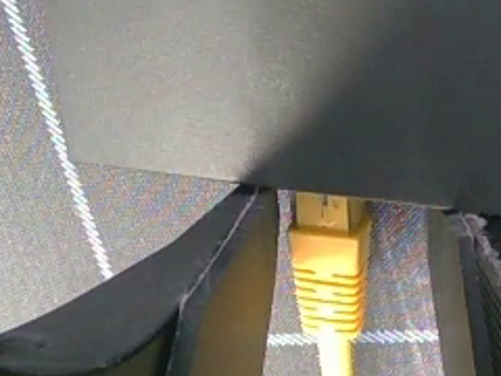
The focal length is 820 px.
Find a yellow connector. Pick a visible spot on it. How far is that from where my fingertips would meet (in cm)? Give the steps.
Where the fingertips would meet: at (351, 200), depth ≈ 14.9 cm
Yellow connector: at (332, 226), depth ≈ 14.1 cm
Forward = object depth - fingertip depth = 14.1 - 14.9 = -0.8 cm
Right of the fingertips ≈ -0.3 cm
Down from the fingertips ≈ 0.4 cm
Total distance = √(forward² + right² + down²) = √((-0.8)² + (-0.3)² + 0.4²) = 0.9 cm
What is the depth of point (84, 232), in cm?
18.0
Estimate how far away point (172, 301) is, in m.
0.088
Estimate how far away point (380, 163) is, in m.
0.124
